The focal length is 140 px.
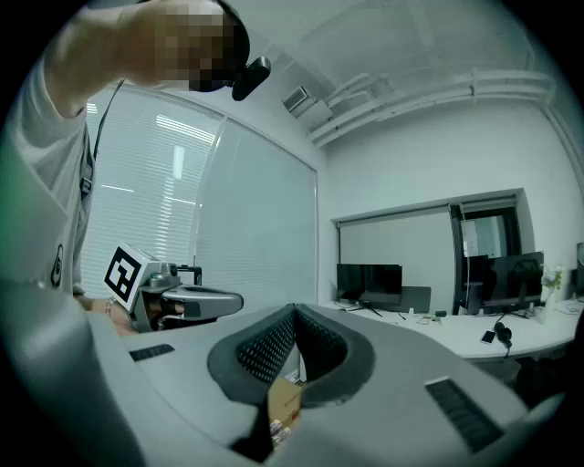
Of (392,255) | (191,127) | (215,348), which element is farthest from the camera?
(392,255)

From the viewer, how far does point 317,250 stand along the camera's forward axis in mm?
1602

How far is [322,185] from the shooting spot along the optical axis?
1.82 metres

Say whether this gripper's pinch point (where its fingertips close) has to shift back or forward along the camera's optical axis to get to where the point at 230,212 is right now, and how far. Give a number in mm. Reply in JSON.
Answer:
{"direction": "forward", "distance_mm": 841}

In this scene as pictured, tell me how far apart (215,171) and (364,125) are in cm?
212.3

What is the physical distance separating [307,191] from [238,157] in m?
0.85

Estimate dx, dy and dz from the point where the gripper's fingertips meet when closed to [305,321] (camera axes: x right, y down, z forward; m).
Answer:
(0.015, 0.013, -0.011)

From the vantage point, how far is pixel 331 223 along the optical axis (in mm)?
1857

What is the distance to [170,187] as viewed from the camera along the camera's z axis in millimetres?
664

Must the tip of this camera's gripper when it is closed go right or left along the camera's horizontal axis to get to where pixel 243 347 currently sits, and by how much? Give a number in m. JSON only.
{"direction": "left", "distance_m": 0.017}

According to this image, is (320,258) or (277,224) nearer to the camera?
(277,224)

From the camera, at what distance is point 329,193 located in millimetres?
1898

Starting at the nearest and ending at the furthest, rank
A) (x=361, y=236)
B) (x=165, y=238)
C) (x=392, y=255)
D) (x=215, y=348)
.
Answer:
(x=215, y=348) < (x=165, y=238) < (x=392, y=255) < (x=361, y=236)

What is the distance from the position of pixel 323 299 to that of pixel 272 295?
75.1cm

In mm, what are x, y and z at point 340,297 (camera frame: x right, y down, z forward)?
(511, 688, 1399)

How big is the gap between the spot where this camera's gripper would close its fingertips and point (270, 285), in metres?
1.10

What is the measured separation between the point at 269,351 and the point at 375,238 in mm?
1763

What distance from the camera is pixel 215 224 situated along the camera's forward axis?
34.17 inches

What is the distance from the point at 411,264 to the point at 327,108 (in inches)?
85.15

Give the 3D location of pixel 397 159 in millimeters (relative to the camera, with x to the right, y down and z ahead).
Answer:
(1211, -893, 1279)

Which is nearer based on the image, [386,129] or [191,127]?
[191,127]

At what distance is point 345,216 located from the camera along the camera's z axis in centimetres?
170.1

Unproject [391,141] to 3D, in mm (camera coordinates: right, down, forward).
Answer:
(1221, -1180, 1336)

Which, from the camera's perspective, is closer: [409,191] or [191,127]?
[191,127]

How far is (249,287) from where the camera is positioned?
99.2 cm

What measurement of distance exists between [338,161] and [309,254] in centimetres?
144.1

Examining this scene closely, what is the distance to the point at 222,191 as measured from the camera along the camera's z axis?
2.992 feet
